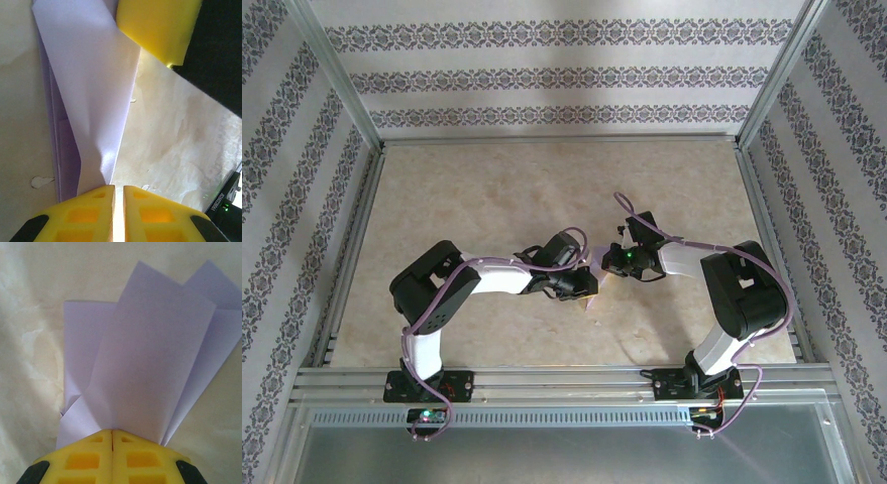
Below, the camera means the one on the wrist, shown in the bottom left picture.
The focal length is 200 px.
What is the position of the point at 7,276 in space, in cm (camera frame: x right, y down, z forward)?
(-6.7, -5.1, 11.3)

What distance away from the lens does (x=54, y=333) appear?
101 millimetres

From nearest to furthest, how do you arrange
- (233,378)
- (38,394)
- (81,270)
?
(233,378)
(81,270)
(38,394)

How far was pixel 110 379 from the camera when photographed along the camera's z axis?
8.6 centimetres

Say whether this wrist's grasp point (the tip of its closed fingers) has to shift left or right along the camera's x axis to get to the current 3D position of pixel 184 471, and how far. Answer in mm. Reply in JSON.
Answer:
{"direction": "right", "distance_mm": 23}

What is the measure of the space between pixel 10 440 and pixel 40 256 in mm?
139

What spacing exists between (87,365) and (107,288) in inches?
1.40

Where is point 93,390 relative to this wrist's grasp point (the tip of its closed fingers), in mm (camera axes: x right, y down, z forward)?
(-9, -23, 0)

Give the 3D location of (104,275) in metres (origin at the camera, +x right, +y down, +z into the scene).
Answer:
(-0.007, -0.035, 0.079)

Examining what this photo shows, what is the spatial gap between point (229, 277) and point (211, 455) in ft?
0.193

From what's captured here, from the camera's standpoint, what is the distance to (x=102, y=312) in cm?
8.3

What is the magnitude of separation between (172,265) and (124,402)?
54 mm

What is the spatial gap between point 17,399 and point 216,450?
12.4cm

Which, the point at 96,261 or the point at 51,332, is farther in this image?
the point at 51,332

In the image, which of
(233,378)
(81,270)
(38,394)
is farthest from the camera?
(38,394)

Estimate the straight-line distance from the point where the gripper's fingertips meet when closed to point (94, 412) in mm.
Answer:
15

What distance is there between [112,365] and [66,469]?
4.2 centimetres

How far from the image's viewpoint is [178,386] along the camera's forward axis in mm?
71

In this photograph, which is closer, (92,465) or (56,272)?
(92,465)

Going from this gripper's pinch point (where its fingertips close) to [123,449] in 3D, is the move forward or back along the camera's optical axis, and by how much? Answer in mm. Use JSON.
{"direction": "back", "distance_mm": 22}

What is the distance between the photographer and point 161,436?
7.8cm

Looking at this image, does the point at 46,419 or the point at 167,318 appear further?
the point at 46,419

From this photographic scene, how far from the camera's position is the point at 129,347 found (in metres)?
0.077

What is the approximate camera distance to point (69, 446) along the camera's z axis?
0.072 metres

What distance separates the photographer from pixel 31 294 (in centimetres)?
10.5

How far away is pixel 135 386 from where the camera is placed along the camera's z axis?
0.079 m

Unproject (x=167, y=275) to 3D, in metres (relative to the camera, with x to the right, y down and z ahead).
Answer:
(0.015, -0.029, 0.067)
